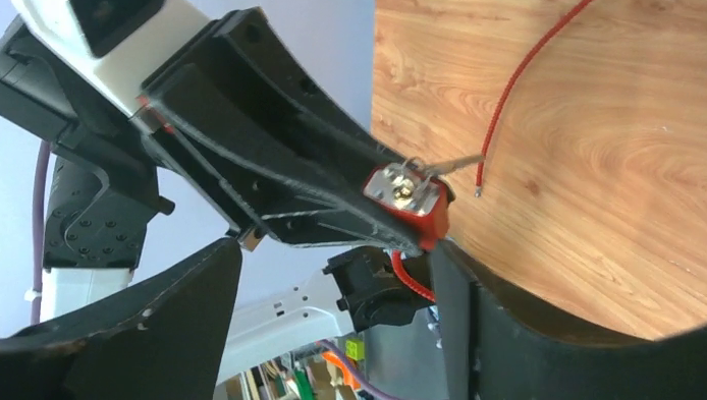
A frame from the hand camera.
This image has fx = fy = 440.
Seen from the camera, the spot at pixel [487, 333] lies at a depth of 8.1 centimetres.
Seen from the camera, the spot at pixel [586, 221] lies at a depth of 34.6 centimetres.
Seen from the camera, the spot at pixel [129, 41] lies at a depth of 17.4 centimetres.
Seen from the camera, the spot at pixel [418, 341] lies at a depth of 66.3 centimetres.
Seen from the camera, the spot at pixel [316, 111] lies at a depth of 19.1 centimetres.
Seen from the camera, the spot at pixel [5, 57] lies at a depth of 20.5 centimetres.
